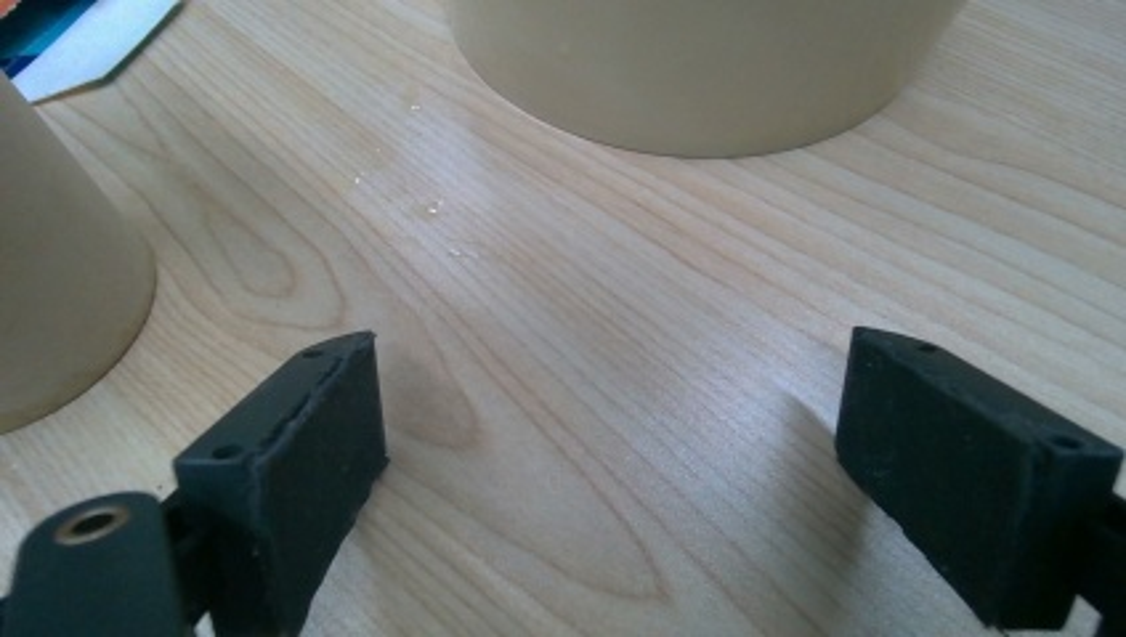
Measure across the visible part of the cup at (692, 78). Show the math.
Real size ≈ 10.1 cm
Edge pixels: (484, 78), (909, 78)
Apparent size = 909 − 484 = 425 px
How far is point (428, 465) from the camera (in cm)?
9.9
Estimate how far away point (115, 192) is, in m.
0.129
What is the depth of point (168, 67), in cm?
15.0
